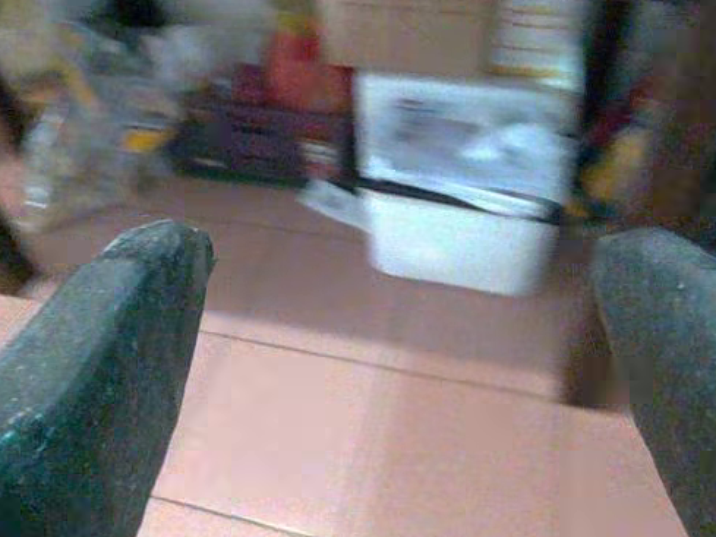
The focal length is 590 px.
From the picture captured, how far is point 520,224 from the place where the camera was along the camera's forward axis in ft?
2.858

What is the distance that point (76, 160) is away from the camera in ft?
3.727

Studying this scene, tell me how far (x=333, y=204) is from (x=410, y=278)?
25.0 centimetres

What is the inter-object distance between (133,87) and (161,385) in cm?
117.4

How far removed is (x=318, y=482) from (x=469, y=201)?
0.451 metres

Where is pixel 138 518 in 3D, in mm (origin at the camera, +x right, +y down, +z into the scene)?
(-28, 32, 78)

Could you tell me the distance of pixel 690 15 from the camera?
17.72 inches

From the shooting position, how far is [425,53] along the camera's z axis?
0.980 m

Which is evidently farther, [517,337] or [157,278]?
[517,337]

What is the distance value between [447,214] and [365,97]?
29.7 centimetres

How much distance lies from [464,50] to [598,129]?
0.919ft

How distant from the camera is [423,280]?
3.454 ft

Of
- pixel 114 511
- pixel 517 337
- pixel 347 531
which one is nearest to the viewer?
pixel 114 511

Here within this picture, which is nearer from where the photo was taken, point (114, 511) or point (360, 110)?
point (114, 511)

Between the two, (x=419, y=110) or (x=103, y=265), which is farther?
(x=419, y=110)

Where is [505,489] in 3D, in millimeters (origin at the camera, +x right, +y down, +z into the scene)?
(201, 298, 811)

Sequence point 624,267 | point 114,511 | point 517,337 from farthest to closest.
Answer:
point 517,337
point 624,267
point 114,511

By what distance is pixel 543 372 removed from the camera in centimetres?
91.9

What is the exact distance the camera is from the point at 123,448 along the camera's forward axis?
69 millimetres

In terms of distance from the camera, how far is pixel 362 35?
98.7 centimetres

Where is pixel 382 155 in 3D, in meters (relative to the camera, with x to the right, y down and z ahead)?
(0.039, -0.173, 0.898)

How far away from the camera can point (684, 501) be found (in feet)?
0.256

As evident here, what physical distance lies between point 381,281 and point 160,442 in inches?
38.72
